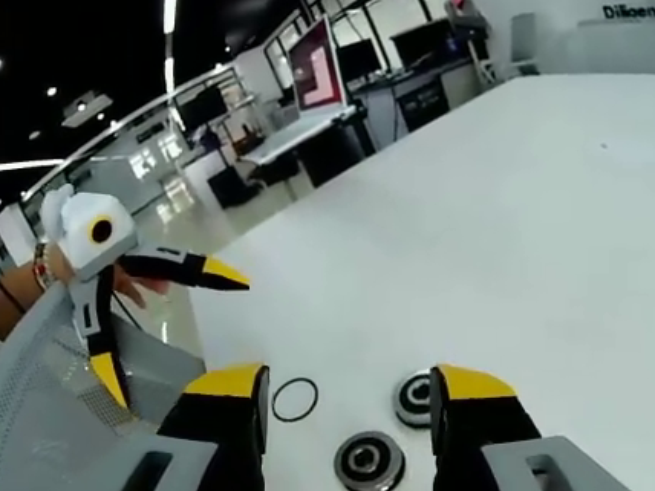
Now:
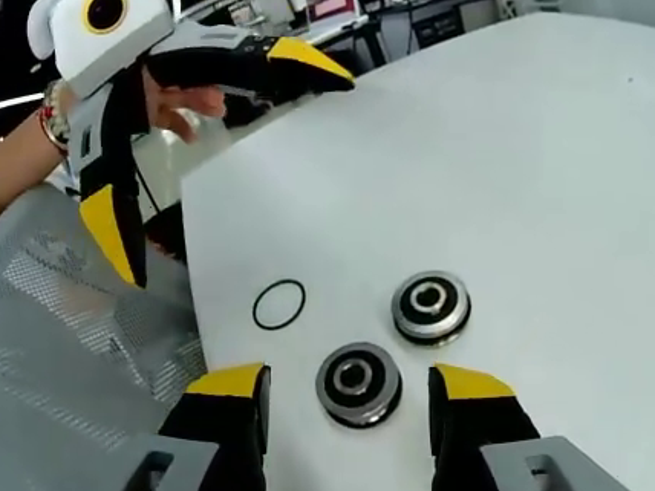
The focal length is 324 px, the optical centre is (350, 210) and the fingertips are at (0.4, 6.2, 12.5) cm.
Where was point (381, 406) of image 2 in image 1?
[389, 479]
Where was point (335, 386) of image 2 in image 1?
[350, 466]
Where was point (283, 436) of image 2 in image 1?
out of view
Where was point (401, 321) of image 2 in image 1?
[402, 412]
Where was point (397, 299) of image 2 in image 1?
[396, 393]
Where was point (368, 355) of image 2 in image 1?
[375, 441]
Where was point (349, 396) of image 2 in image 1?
[362, 474]
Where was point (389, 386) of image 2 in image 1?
[394, 463]
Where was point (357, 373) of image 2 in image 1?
[367, 456]
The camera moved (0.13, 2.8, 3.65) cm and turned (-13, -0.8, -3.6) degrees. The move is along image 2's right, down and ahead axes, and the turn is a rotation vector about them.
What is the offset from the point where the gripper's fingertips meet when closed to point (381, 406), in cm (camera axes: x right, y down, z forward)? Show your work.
Same point in image 1: (389, 479)
Lens distortion: too large to triangulate
Estimated depth ≈ 12.7 cm
Right of the camera ≈ 1.4 cm
Down from the camera ≈ 8.9 cm
Offset = (right, down, depth) − fingertips = (1.4, 8.9, 12.7) − (0.4, 6.2, 12.5) = (1.0, 2.7, 0.2) cm
Is that point where the fingertips would close? no
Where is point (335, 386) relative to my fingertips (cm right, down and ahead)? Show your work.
Same point in image 1: (350, 466)
Lens distortion: too large to triangulate
Estimated depth ≈ 13.9 cm
Right of the camera ≈ -0.7 cm
Down from the camera ≈ 8.4 cm
Offset = (right, down, depth) − fingertips = (-0.7, 8.4, 13.9) − (0.4, 6.2, 12.5) = (-1.1, 2.2, 1.4) cm
Is that point where the fingertips would close? no
